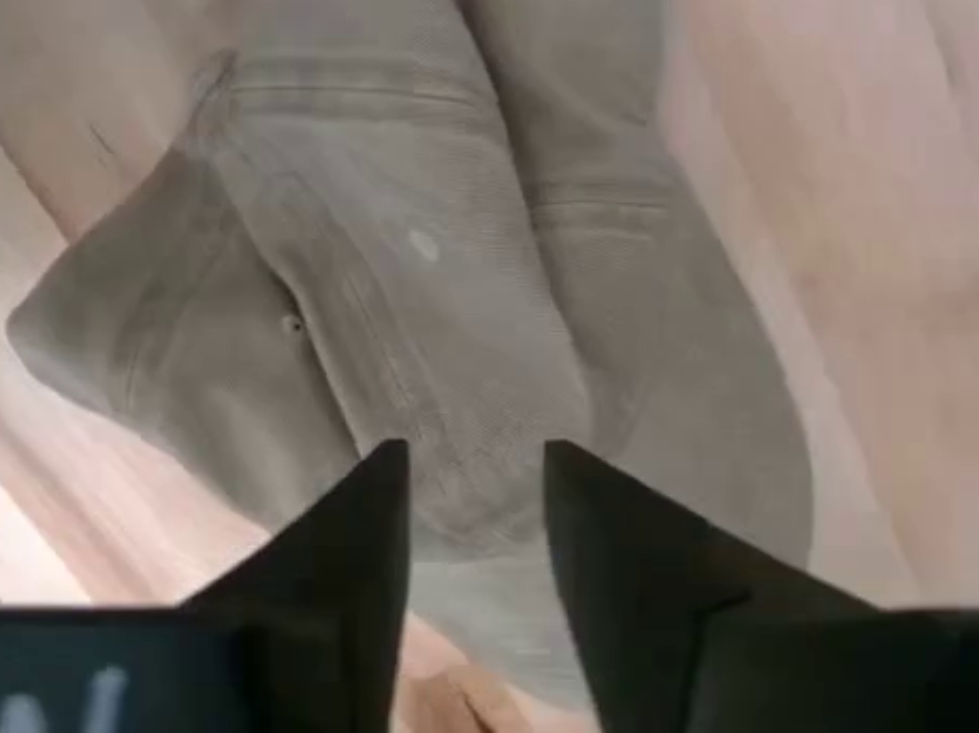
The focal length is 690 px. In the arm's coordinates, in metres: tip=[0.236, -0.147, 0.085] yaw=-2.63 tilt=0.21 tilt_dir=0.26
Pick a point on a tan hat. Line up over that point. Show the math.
Tan hat: pixel (436, 286)
Spot straight below the gripper: (518, 347)
Error right in the image ≈ -0.021 m
Error up in the image ≈ 0.015 m
Image right, in the arm's axes = (cos(yaw), sin(yaw)) = (cos(-2.63), sin(-2.63)) = (-0.872, -0.490)
Image up, in the arm's axes = (-sin(yaw), cos(yaw)) = (0.490, -0.872)
Move = error right · image right + error up · image up = -0.021 · (-0.872, -0.490) + 0.015 · (0.490, -0.872) = (0.026, -0.003) m
Target = tip + move = (0.236, -0.147) + (0.026, -0.003) = (0.262, -0.150) m
Distance to move = √(0.026² + (-0.003)²) = 0.026 m
Lined up already (within 0.02 m)? 0.026 ≥ 0.02, so no
